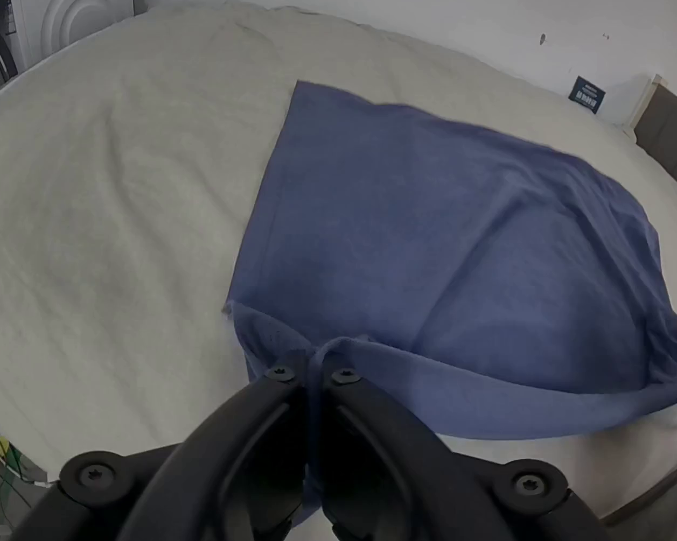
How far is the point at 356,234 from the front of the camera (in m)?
0.247

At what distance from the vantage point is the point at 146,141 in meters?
0.266

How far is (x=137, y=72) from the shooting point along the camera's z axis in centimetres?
35.0

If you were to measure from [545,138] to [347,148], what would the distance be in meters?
0.452

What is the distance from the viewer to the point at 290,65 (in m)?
0.430

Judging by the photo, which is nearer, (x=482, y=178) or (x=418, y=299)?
(x=418, y=299)

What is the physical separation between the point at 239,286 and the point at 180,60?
45.8 cm

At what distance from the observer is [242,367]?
18.1 cm

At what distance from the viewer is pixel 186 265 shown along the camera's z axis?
0.680 feet

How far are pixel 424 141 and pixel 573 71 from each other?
111.0cm

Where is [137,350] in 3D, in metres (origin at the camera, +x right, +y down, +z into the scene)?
(-0.128, 0.057, 0.169)

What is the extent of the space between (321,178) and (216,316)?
162 mm

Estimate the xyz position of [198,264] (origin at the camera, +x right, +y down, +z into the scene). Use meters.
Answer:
(-0.102, -0.002, 0.210)

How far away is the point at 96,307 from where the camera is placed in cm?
17.3

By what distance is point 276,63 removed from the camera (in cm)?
42.8

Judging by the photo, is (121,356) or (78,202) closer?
(121,356)

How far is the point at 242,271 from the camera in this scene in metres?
0.214

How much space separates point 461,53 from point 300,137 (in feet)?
3.158

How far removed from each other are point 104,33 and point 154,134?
0.617 metres

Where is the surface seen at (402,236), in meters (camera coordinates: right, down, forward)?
(0.054, -0.028, 0.256)

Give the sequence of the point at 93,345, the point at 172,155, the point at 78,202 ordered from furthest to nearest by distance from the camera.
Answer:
the point at 172,155 → the point at 78,202 → the point at 93,345

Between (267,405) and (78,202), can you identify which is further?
(78,202)

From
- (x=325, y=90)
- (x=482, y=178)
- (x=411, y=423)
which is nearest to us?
(x=411, y=423)
